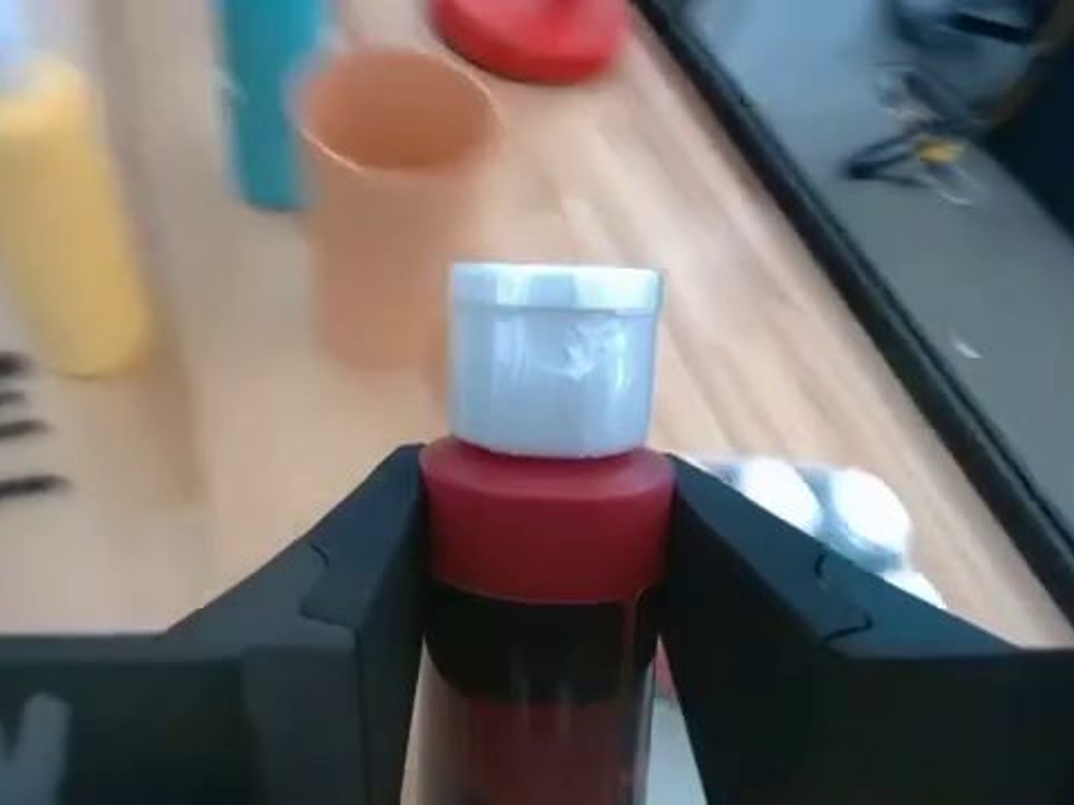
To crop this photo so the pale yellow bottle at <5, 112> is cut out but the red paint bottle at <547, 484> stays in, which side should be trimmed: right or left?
Left
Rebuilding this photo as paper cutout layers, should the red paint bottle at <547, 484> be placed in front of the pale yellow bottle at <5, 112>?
Yes
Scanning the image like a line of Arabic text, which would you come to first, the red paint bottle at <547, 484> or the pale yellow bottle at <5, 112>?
The red paint bottle
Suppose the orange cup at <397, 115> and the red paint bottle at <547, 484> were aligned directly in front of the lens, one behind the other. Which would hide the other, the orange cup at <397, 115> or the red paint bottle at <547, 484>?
The red paint bottle
